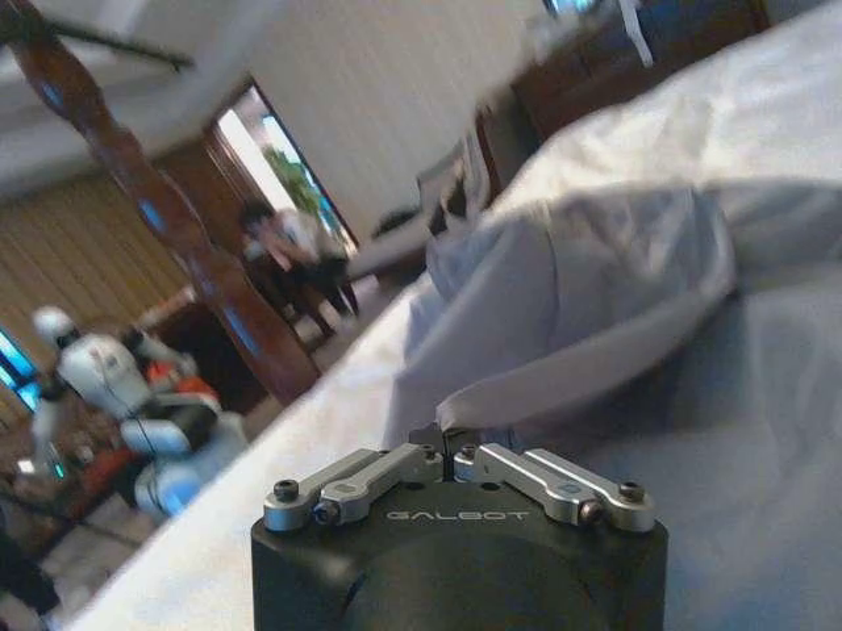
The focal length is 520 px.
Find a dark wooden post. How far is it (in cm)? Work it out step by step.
Position in the image: (66, 86)
Endpoints: (148, 224), (183, 196)
Apparent size = √((183 − 148)² + (224 − 196)²) = 45 px
Real size ≈ 7.2 cm
Depth = focal length × real size ÷ apparent size = 520 × 7.2 ÷ 45 = 83.2 cm
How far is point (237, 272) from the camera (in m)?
0.892
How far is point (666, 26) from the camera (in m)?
2.430
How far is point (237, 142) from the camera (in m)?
4.907
